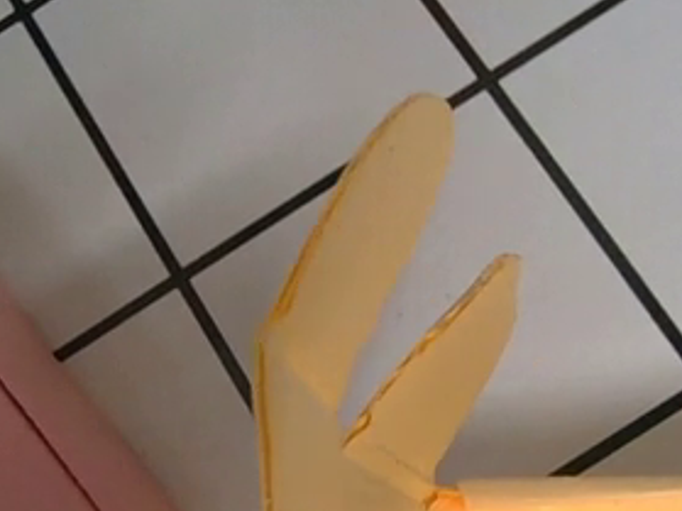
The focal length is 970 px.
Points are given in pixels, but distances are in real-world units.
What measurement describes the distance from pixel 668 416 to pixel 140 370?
0.454ft

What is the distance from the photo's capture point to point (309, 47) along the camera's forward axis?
283 mm

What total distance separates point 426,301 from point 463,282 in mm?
11

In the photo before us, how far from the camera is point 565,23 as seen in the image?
0.890ft

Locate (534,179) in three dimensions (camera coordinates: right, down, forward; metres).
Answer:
(0.051, -0.019, 0.259)

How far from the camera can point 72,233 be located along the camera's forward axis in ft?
0.91

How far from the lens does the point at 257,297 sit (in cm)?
26.2

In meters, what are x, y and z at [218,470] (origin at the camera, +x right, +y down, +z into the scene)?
(-0.032, 0.056, 0.249)

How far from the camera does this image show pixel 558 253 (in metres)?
0.25

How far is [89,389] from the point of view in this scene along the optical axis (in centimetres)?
26.2

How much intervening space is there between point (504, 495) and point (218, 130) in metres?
0.13

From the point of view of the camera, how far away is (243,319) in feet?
0.86

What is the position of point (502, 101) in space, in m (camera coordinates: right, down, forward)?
(0.044, -0.041, 0.267)

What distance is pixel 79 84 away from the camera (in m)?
0.29

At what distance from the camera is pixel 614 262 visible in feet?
0.81

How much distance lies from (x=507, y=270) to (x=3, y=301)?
13.3 cm
